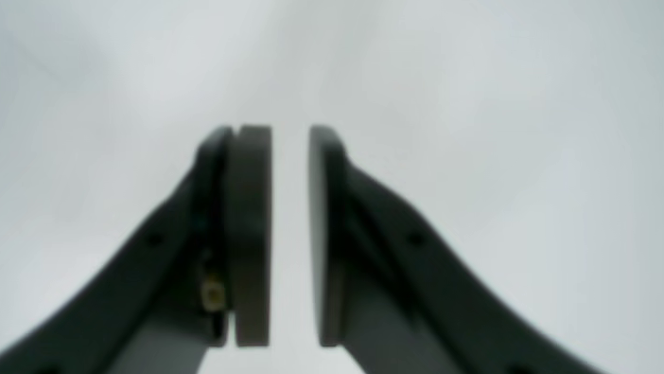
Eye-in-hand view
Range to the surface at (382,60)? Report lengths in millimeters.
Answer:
approx. 240 millimeters
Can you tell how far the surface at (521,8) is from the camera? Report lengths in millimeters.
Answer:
approx. 264 millimeters
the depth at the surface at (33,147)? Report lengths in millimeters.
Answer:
approx. 194 millimeters
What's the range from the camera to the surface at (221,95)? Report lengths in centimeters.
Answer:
approx. 21.8 centimeters
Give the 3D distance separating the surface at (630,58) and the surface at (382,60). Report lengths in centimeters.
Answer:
approx. 13.8 centimeters
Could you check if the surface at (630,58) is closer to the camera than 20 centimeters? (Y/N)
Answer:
N
